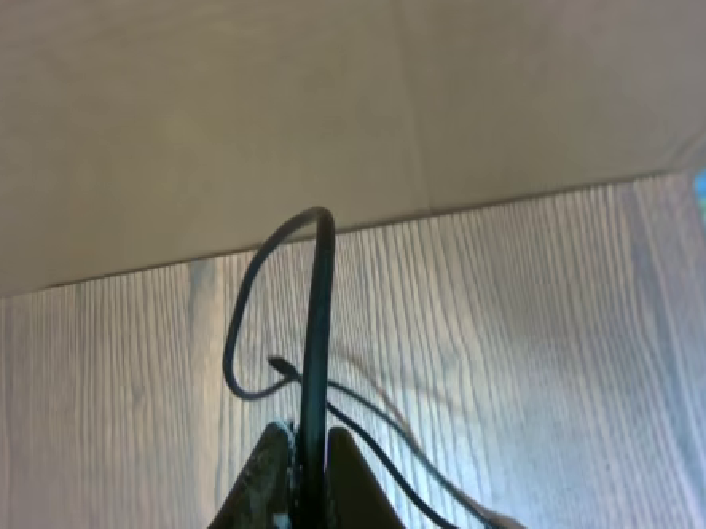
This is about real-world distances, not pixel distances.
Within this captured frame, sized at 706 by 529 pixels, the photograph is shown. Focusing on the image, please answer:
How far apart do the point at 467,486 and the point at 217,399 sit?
21.9 cm

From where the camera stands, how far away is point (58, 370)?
0.48m

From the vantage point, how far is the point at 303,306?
0.45 m

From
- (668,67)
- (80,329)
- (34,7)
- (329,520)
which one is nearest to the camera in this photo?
(329,520)

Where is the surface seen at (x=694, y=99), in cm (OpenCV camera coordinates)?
(18.5, -9.0, 29.1)

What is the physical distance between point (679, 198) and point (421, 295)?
0.690ft

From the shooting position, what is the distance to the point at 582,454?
0.39 meters

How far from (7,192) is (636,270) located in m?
0.43

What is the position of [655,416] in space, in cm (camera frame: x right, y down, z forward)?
(21.8, 11.0, 38.7)

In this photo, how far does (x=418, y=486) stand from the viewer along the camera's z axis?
40.7cm

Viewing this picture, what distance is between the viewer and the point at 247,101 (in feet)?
0.72

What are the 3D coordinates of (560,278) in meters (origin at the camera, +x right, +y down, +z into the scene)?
(0.162, 0.011, 0.417)

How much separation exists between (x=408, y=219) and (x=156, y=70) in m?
0.28

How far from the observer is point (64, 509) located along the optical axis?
0.46m

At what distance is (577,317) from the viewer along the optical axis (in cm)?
40.9

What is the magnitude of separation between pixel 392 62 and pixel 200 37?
78 mm

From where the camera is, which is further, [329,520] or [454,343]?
[454,343]

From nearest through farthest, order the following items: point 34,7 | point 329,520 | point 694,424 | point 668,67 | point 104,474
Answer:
point 329,520, point 34,7, point 668,67, point 694,424, point 104,474

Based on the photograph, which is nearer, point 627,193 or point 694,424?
point 694,424

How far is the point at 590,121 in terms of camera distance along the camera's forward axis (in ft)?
0.99

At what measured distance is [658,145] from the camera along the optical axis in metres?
0.35

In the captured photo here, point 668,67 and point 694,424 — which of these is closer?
point 668,67

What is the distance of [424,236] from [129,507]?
352 millimetres
